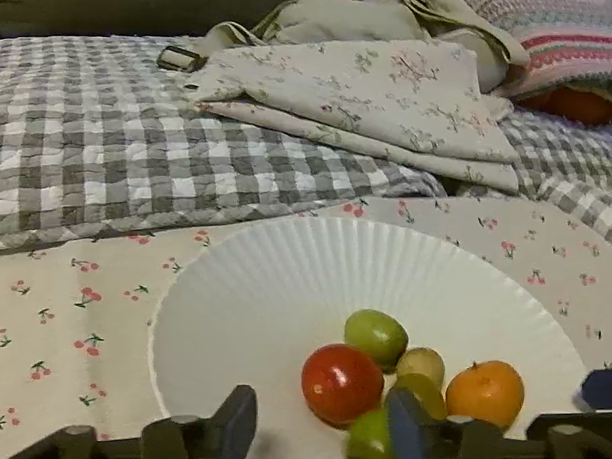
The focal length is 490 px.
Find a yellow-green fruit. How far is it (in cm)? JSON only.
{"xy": [419, 360], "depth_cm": 23.5}
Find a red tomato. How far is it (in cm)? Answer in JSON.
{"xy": [342, 384], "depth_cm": 21.2}
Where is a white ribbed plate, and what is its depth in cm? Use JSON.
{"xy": [272, 294], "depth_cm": 26.2}
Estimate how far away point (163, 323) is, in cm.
20.6
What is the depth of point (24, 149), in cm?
29.1
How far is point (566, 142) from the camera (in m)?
0.535
